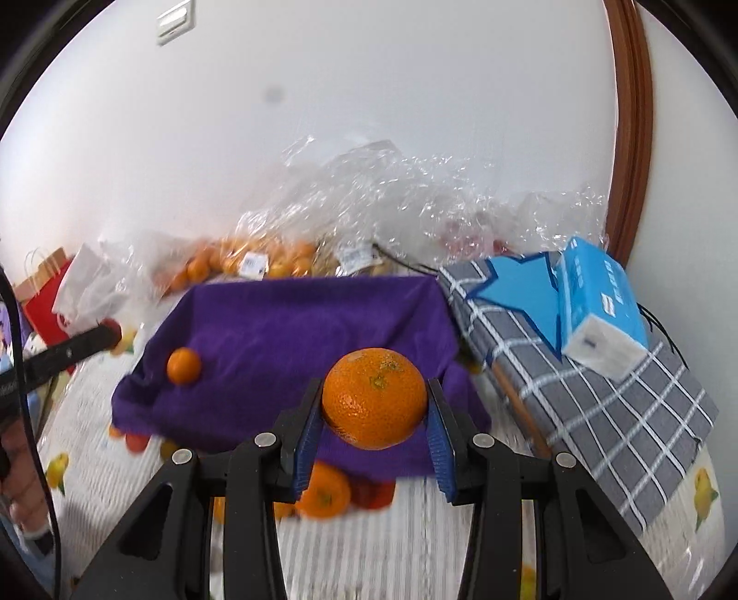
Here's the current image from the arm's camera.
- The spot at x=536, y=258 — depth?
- 0.318 m.
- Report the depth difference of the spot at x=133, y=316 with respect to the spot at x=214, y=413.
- 0.131 m.
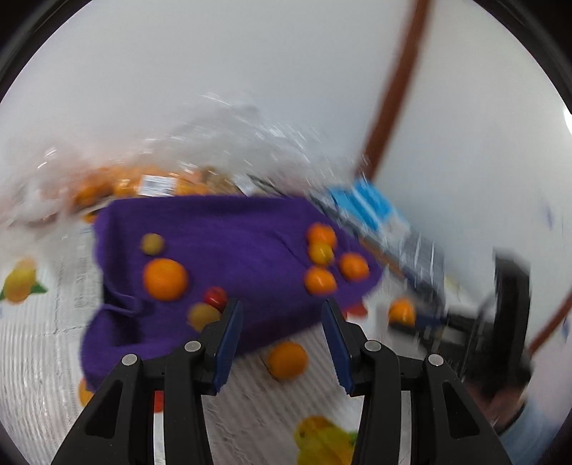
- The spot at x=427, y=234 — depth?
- 0.589 m.
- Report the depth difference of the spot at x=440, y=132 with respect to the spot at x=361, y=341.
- 0.397 m.
